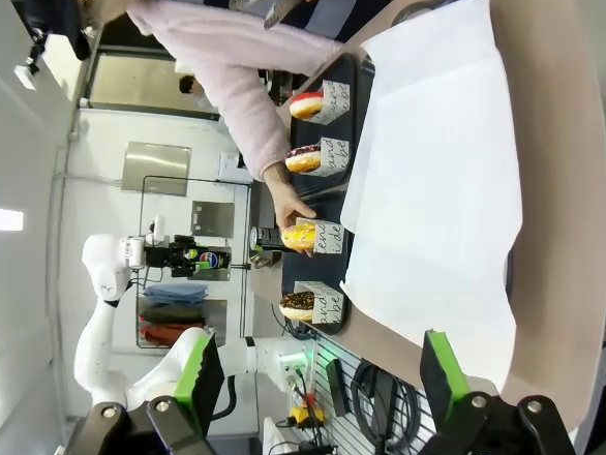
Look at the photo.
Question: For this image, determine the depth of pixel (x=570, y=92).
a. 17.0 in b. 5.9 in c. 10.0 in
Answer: c.

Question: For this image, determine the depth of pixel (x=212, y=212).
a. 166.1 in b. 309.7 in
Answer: a.

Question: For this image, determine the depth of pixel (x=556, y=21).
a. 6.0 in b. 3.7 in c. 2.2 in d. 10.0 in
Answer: d.

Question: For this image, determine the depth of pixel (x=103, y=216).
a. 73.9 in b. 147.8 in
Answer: b.

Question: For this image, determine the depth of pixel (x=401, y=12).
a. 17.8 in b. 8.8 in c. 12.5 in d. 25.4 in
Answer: a.

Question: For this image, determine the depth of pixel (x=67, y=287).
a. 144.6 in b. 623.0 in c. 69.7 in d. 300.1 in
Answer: a.

